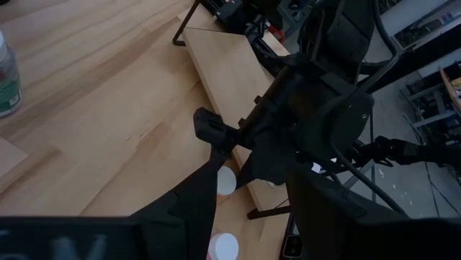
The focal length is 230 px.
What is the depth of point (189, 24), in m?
0.571
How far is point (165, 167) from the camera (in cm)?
38.8
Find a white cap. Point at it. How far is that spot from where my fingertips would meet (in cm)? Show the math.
Where the fingertips would meet: pixel (253, 173), depth ≈ 11.0 cm
White cap: pixel (226, 176), depth ≈ 37.2 cm
Forward = object depth - fingertip depth = 37.2 - 11.0 = 26.2 cm
Right of the fingertips ≈ -1.9 cm
Down from the fingertips ≈ 5.1 cm
Straight-line distance = sqrt(forward^2 + right^2 + down^2) = sqrt(26.2^2 + (-1.9)^2 + 5.1^2) = 26.8 cm
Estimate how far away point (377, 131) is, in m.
3.256
